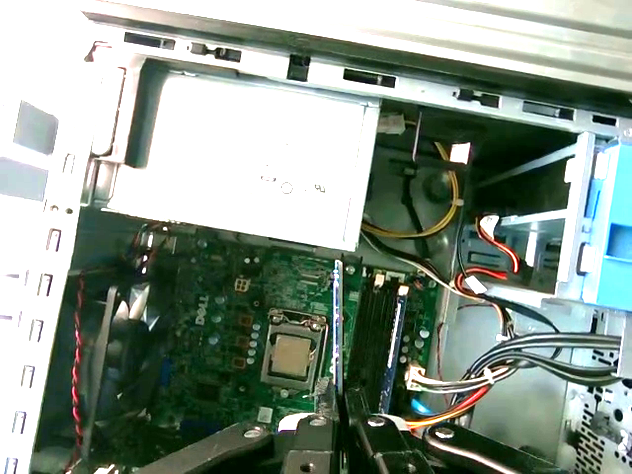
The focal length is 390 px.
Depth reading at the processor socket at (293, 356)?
13.2 inches
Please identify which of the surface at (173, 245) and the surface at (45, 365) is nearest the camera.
The surface at (45, 365)
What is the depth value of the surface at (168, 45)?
7.7 inches
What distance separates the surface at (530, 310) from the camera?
10.9 inches
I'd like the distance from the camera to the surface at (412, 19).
7.5 inches
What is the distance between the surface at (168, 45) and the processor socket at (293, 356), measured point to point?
9.8 inches
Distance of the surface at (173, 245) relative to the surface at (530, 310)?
10.9 inches
